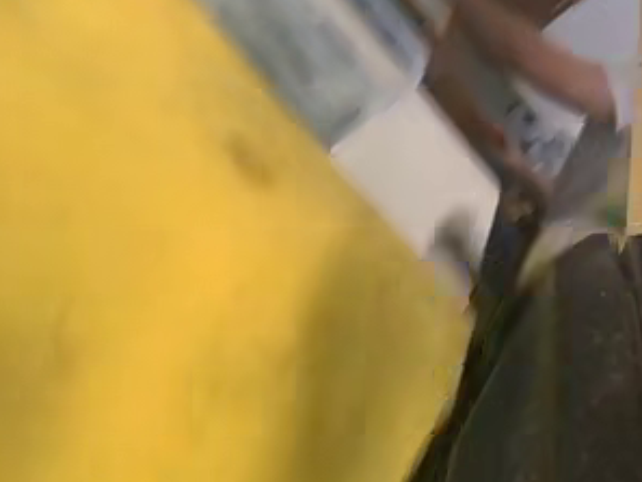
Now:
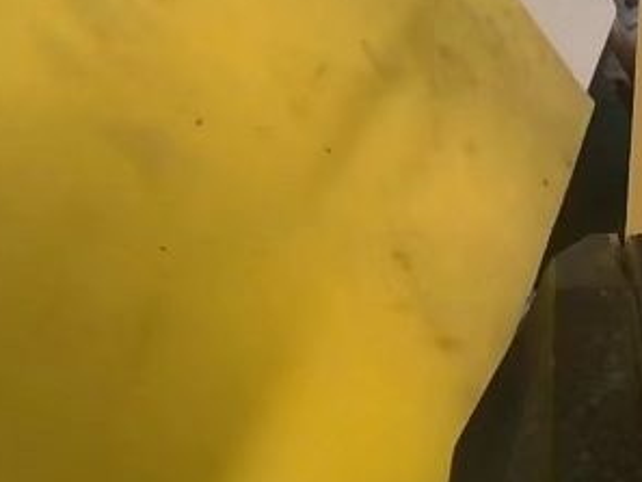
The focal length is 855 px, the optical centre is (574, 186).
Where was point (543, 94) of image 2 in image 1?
[426, 336]
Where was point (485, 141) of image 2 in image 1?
[369, 401]
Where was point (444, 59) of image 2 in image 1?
[328, 327]
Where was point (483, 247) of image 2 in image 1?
out of view
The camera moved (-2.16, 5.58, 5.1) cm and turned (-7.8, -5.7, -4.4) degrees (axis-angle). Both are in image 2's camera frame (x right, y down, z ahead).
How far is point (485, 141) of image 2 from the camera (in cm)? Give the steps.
Same point in image 1: (369, 401)
Lens distortion: small
With the camera's turn undone = (369, 401) rotated by (7.8, 5.7, 4.4) degrees = (450, 265)
Parallax in y = 265 - 141 = 124 px
Pixels from centre = 265 - 186 = 79 px
Depth = (focal length × move down - pixels from centre × move ahead) / parallax = (855 × 5.58 - 79 × 5.1) / 124 = (4770.9 - 402.9) / 124 = 4368 / 124 = 35.2 cm
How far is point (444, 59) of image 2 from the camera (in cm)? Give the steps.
Same point in image 1: (328, 327)
Lens distortion: small
With the camera's turn undone = (328, 327) rotated by (7.8, 5.7, 4.4) degrees = (415, 192)
Parallax in y = 192 - 59 = 133 px
Pixels from centre = 192 - 186 = 6 px
Depth = (focal length × move down - pixels from centre × move ahead) / parallax = (855 × 5.58 - 6 × 5.1) / 133 = (4770.9 - 30.6) / 133 = 4740.3 / 133 = 35.6 cm
